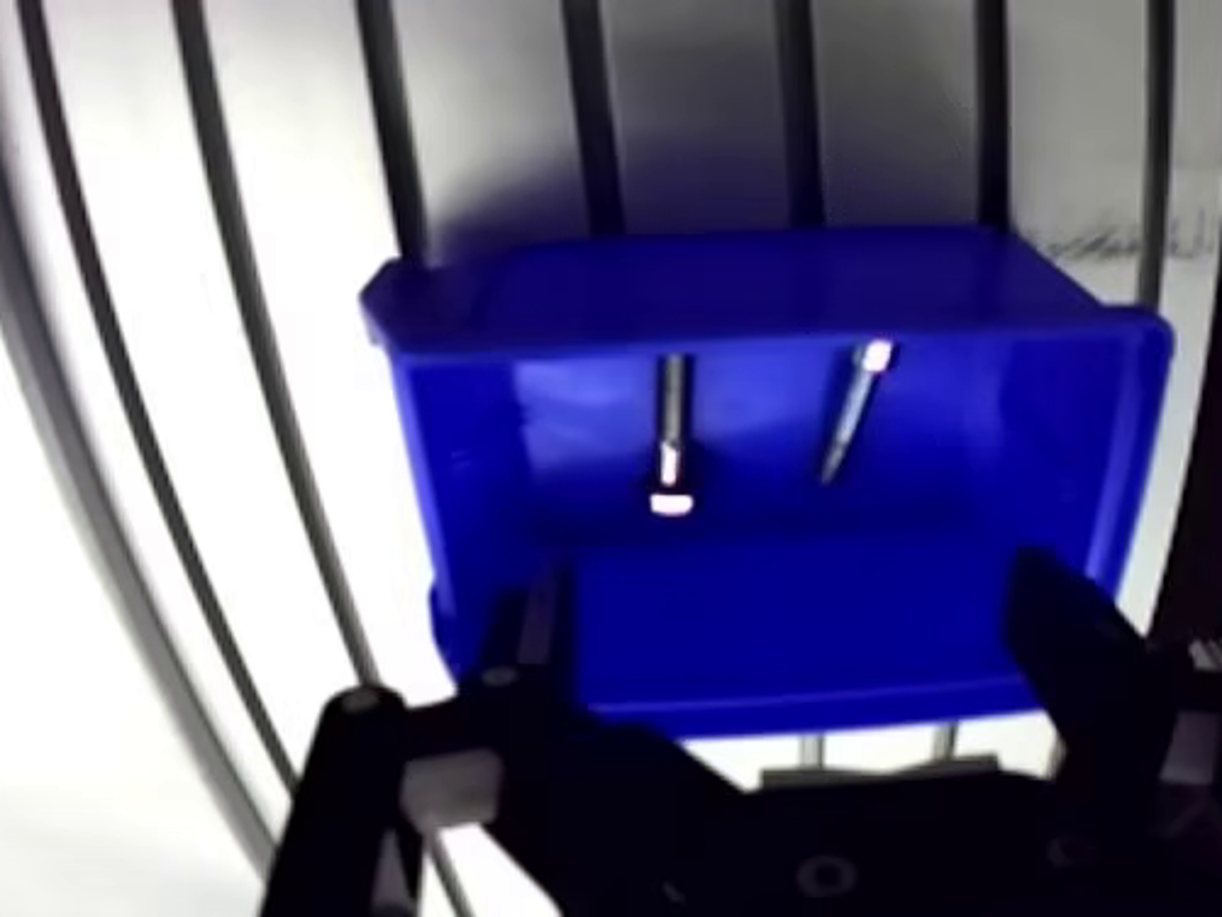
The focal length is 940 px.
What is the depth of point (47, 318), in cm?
24.0
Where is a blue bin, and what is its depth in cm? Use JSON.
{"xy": [750, 293], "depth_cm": 19.1}
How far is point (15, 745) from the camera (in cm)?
32.0
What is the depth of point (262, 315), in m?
0.25
